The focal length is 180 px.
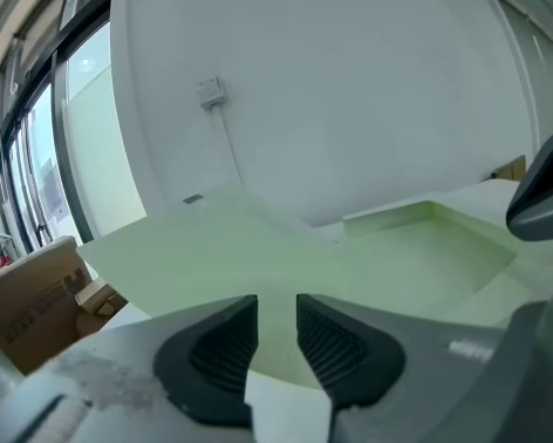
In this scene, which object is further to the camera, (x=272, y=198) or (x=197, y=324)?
(x=272, y=198)

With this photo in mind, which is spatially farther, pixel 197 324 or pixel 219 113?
pixel 219 113

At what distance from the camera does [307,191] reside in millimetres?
558

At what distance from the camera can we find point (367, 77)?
1.437ft

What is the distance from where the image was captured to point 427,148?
507 millimetres

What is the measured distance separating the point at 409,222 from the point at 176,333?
0.450 metres

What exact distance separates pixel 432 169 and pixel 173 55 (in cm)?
103.4

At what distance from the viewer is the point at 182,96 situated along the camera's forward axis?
456 millimetres

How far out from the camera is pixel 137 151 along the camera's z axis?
0.490 metres

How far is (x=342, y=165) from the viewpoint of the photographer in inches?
20.92

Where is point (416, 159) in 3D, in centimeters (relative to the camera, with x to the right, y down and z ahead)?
(50.8, -21.3, 51.9)

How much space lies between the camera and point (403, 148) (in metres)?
0.509

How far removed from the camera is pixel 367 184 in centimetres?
54.9

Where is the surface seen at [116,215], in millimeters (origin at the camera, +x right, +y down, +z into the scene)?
(-1058, -23, 926)

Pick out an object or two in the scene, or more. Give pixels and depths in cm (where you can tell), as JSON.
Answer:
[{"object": "sheet", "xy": [233, 260]}, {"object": "white wall", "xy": [338, 66], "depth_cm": 42.9}]

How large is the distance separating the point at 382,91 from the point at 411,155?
24.4 cm

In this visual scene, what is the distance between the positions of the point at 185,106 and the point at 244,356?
0.654m

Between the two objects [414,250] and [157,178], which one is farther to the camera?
[157,178]
